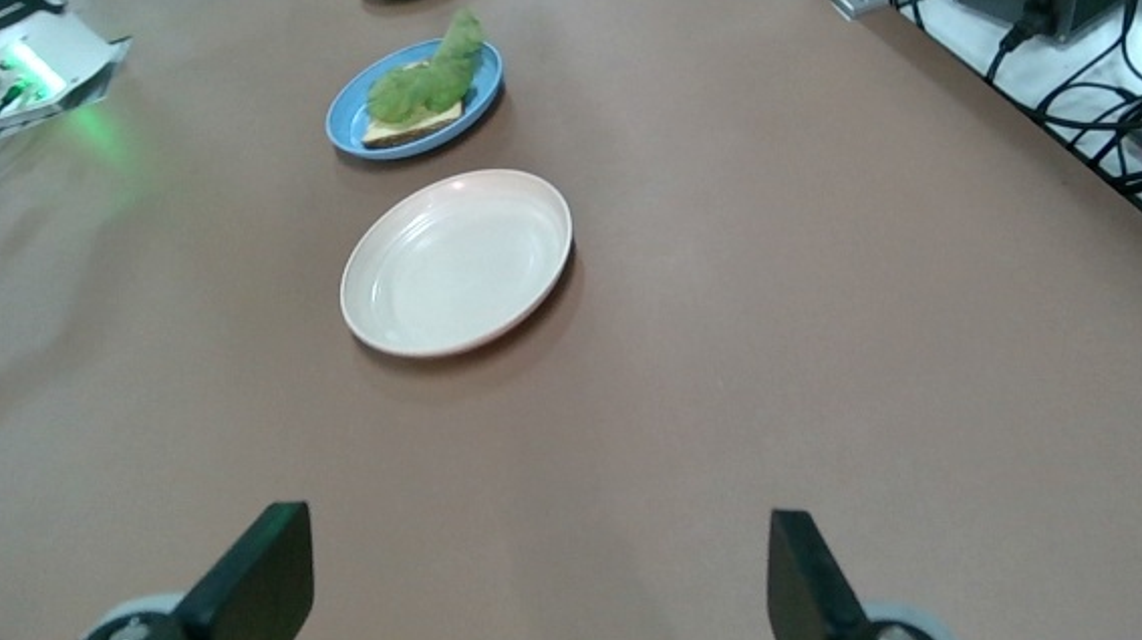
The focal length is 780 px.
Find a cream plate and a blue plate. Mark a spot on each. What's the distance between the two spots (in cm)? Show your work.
Cream plate: pixel (466, 254), depth ≈ 65.7 cm
Blue plate: pixel (345, 119), depth ≈ 83.8 cm
Offset across the image ≈ 21.6 cm
Depth offset = 83.8 - 65.7 = 18.1 cm
Distance = √(offset across the image² + depth offset²) = √(21.6² + 18.1²) = 28.2 cm
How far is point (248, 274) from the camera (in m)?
0.723
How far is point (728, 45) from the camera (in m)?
0.783
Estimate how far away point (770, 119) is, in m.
0.686
